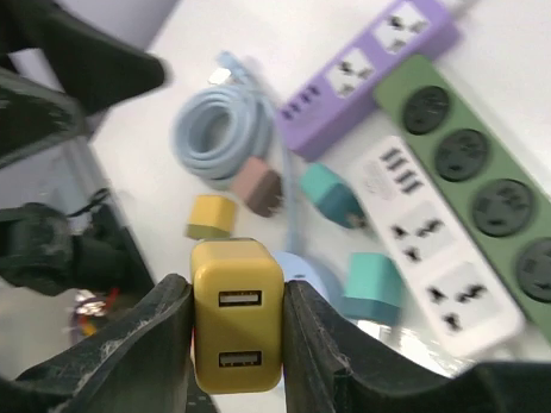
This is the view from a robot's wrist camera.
distance from camera to point (120, 270) (m): 0.541
farther object (point (465, 68) | point (537, 312)): point (465, 68)
nearer the camera, point (23, 325) or point (439, 287): point (439, 287)
measured depth of point (337, 350) (m): 0.085
